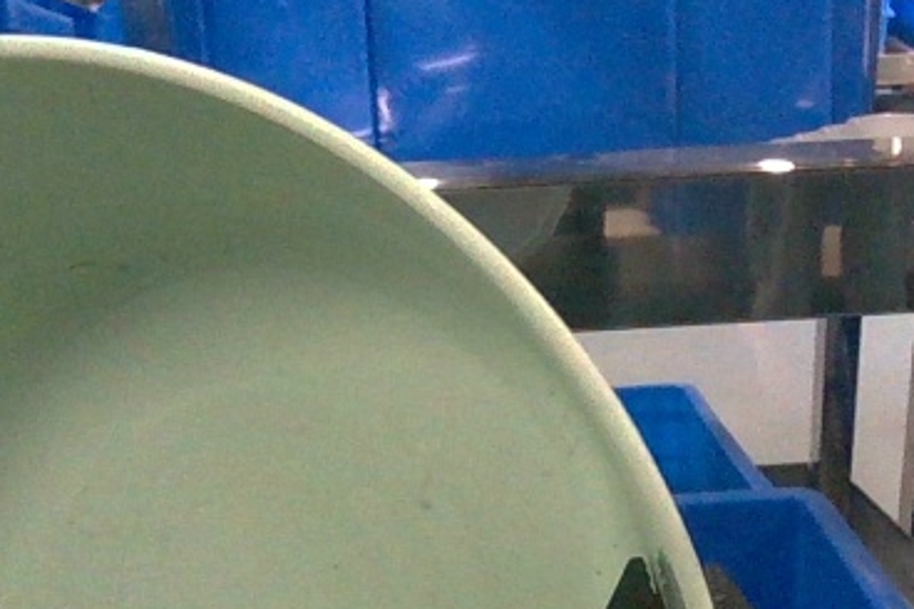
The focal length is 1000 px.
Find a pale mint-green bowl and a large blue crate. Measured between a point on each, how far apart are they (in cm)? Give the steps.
Pale mint-green bowl: at (212, 508), depth ≈ 12.1 cm
Large blue crate: at (428, 16), depth ≈ 62.7 cm
Difference in the image plane ≈ 24.4 cm
Depth difference = 62.7 - 12.1 = 50.6 cm
Distance = √(difference in the image plane² + depth difference²) = √(24.4² + 50.6²) = 56.2 cm
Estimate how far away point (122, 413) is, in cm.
12.1
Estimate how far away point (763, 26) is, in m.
0.650
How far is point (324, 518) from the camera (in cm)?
11.8
